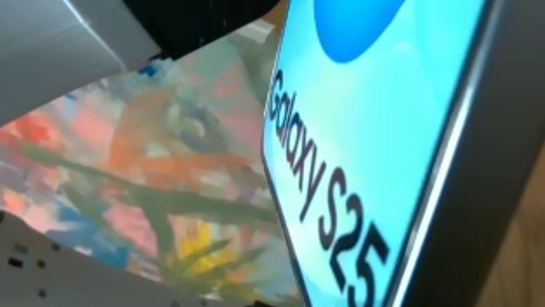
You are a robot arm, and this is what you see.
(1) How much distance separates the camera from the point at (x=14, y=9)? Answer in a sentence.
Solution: From the viewpoint of this photo, the point at (x=14, y=9) is 207mm away.
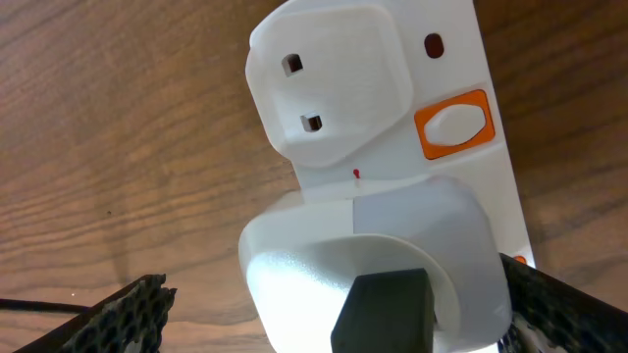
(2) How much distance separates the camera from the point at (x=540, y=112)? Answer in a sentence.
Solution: From the viewpoint of this photo, the point at (x=540, y=112) is 103mm away.
